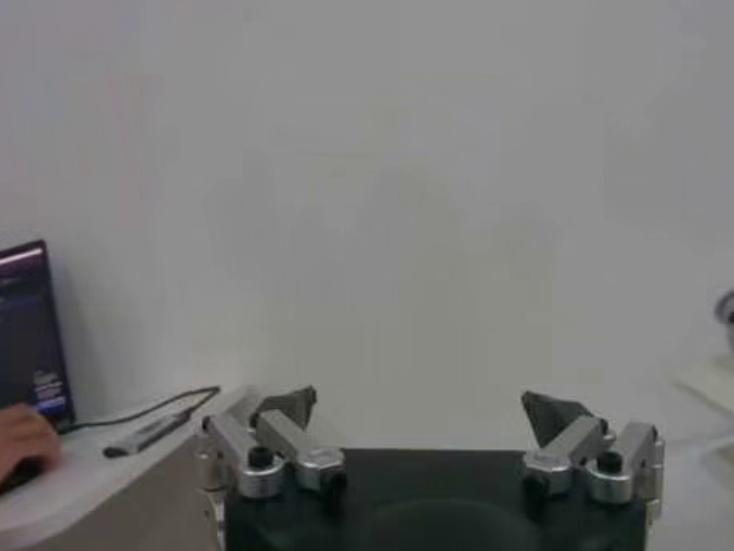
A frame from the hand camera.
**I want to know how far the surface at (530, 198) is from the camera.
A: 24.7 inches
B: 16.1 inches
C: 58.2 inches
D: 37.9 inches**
A

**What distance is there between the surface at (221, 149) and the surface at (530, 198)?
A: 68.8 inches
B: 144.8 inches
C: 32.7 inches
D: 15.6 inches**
D

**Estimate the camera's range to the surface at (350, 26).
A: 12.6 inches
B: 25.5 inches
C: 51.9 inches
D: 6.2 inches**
B

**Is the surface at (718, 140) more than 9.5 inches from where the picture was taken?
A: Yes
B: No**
A

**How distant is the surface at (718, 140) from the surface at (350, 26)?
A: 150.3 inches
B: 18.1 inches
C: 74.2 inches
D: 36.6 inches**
B

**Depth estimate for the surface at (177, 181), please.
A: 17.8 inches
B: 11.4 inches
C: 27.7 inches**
C

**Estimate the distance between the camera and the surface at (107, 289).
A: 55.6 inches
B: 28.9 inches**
B

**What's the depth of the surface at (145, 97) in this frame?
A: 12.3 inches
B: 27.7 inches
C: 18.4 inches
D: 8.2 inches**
B

